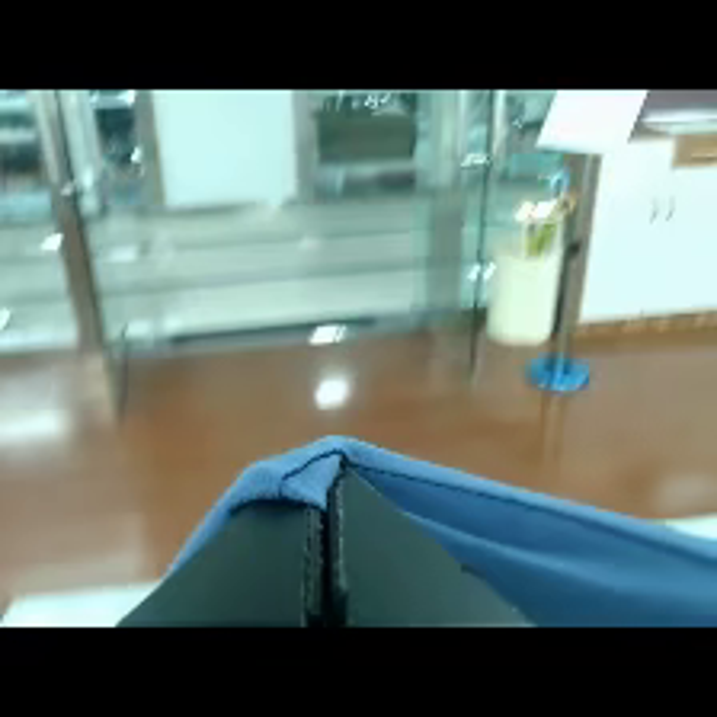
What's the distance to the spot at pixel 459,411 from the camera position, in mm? 1319 millimeters
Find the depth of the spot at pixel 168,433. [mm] 1281 millimeters
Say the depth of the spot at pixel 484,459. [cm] 119.8 centimeters
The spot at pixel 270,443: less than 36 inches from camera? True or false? false
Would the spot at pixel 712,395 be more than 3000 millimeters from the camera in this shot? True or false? false
